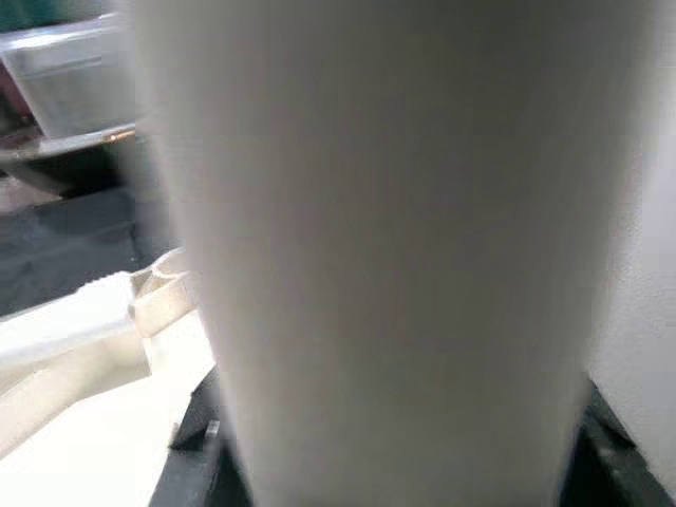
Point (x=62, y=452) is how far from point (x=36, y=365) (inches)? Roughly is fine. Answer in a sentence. The distance separating point (x=36, y=365) and point (x=62, y=452) is roughly 2 in.
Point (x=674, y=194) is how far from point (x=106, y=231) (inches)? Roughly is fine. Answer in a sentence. The distance separating point (x=106, y=231) and point (x=674, y=194) is roughly 21 in.
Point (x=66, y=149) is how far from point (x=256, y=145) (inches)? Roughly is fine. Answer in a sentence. The distance separating point (x=256, y=145) and point (x=66, y=149) is roughly 26 in.
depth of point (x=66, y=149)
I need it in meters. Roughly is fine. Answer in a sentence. The z-distance from the camera to point (x=66, y=149) is 0.57 m.
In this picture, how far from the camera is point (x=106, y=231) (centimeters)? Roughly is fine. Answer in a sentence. The range from the camera to point (x=106, y=231) is 51 cm.
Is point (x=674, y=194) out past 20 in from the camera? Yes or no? No.
